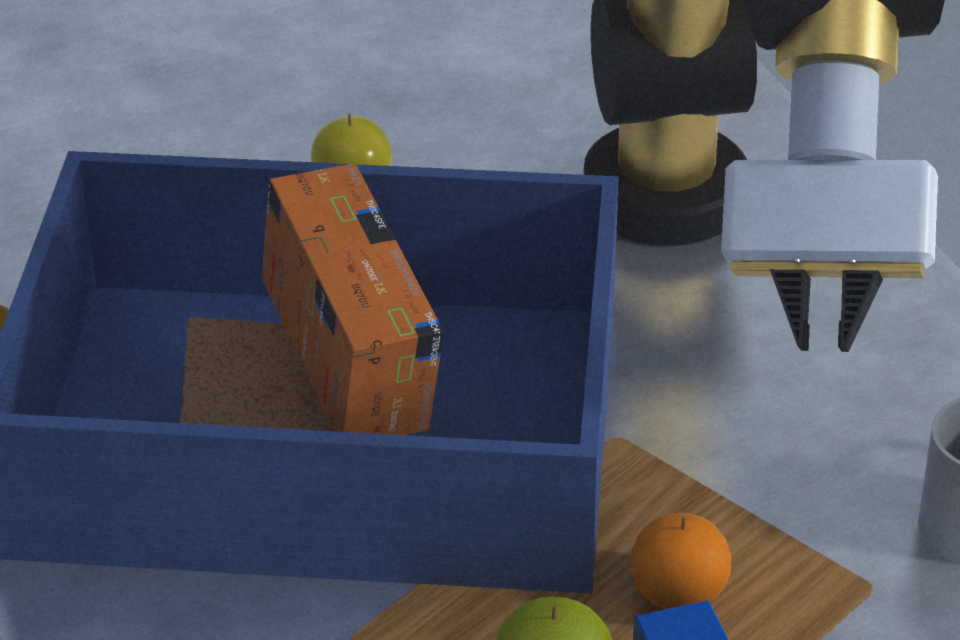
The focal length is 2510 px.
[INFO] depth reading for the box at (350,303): 158 cm.
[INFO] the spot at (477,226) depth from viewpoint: 182 cm.
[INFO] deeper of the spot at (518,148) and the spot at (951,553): The spot at (518,148).
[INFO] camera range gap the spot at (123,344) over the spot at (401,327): 27 cm.
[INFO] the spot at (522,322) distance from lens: 185 cm.
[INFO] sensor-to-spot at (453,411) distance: 178 cm.
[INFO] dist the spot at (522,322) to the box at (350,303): 30 cm.
